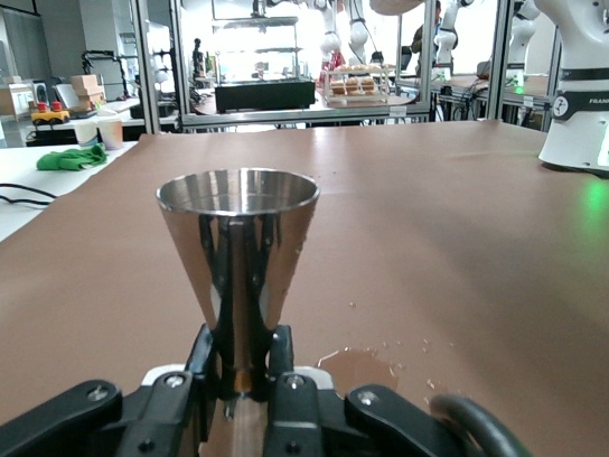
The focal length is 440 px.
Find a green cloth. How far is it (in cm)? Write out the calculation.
Position in the image: (73, 159)
Opposite edges: (37, 165), (106, 154)
Size in pixels = √((106 - 37)² + (165 - 154)²) = 70 px
Real size ≈ 16.8 cm
Depth = focal length · real size / size in pixels = 440 · 16.8 / 70 = 105.6 cm
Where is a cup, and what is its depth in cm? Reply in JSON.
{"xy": [85, 129], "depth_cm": 131.4}
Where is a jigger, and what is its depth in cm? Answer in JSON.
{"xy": [237, 223], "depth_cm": 10.3}
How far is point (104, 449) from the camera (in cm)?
10.5
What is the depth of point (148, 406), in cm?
10.6
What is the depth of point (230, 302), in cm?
11.4
